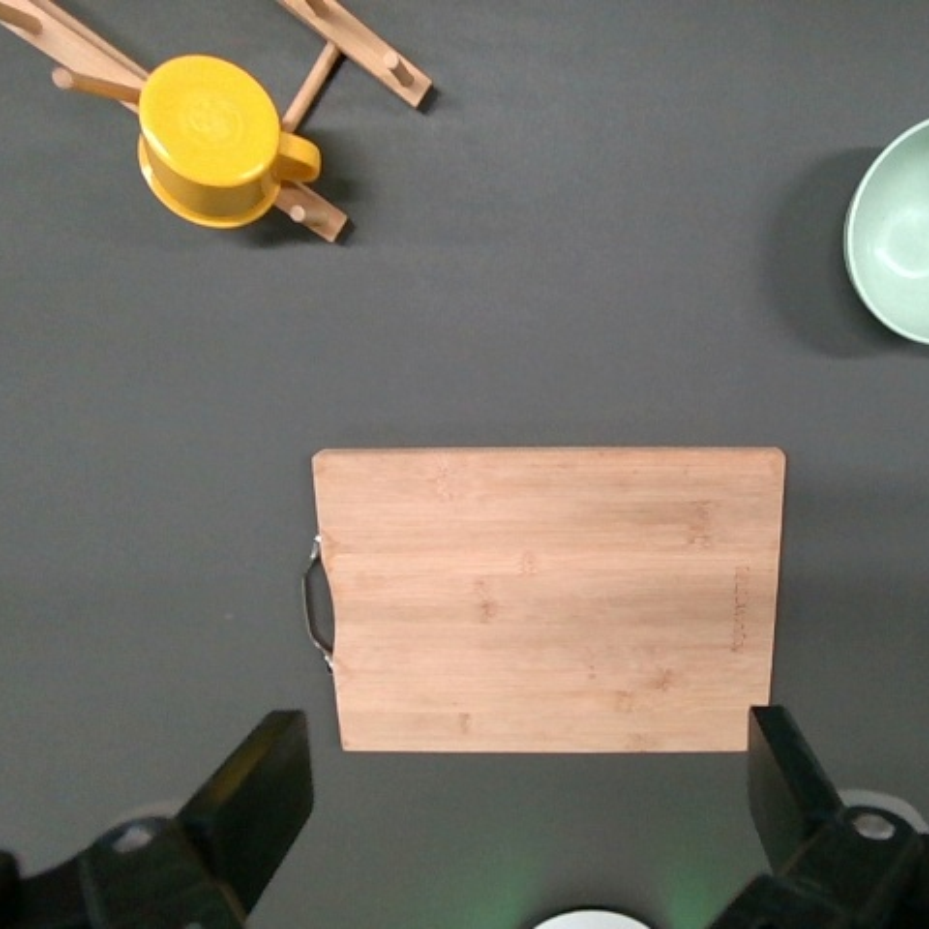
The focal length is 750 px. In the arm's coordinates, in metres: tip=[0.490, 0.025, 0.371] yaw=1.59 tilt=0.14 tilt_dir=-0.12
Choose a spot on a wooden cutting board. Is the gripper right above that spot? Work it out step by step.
Wooden cutting board: at (537, 599)
Spot straight below the gripper: (573, 442)
Offset right in the image ≈ -0.029 m
Offset up in the image ≈ -0.114 m
Image right, in the arm's axes = (cos(yaw), sin(yaw)) = (cos(1.59), sin(1.59)) = (-0.019, 1.000)
Image up, in the arm's axes = (-sin(yaw), cos(yaw)) = (-1.000, -0.019)
Move = offset right × image right + offset up × image up = -0.029 × (-0.019, 1.000) + (-0.114) × (-1.000, -0.019) = (0.115, -0.027) m
Target = tip + move = (0.490, 0.025) + (0.115, -0.027) = (0.605, -0.002) m
Length of the move = √(0.115² + (-0.027)²) = 0.118 m
Lined up (within 0.02 m)? 0.118 ≥ 0.02, so no
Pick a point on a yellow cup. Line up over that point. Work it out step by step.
Yellow cup: at (217, 153)
Spot straight below the gripper: (573, 442)
Offset right in the image ≈ -0.179 m
Offset up in the image ≈ 0.177 m
Image right, in the arm's axes = (cos(yaw), sin(yaw)) = (cos(1.59), sin(1.59)) = (-0.019, 1.000)
Image up, in the arm's axes = (-sin(yaw), cos(yaw)) = (-1.000, -0.019)
Move = offset right × image right + offset up × image up = -0.179 × (-0.019, 1.000) + 0.177 × (-1.000, -0.019) = (-0.174, -0.182) m
Target = tip + move = (0.490, 0.025) + (-0.174, -0.182) = (0.316, -0.157) m
Length of the move = √((-0.174)² + (-0.182)²) = 0.252 m
Lined up before moving (within 0.02 m)? 0.252 ≥ 0.02, so no
